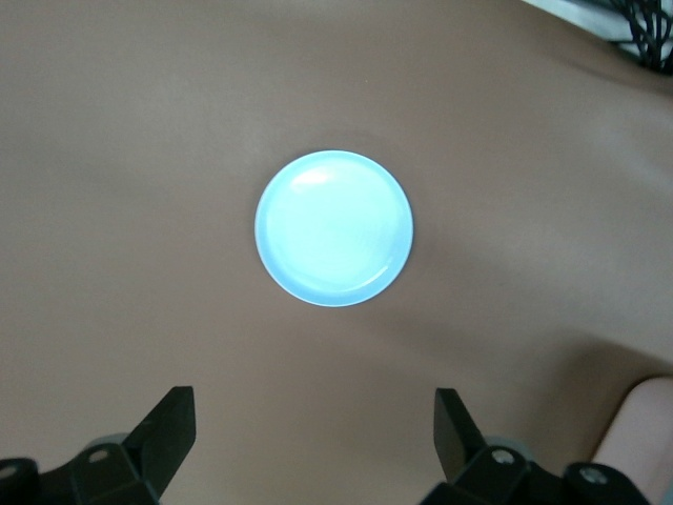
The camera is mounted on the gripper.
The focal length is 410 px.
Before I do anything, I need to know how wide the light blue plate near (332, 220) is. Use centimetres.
18.8
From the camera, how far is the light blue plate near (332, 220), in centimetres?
49.6
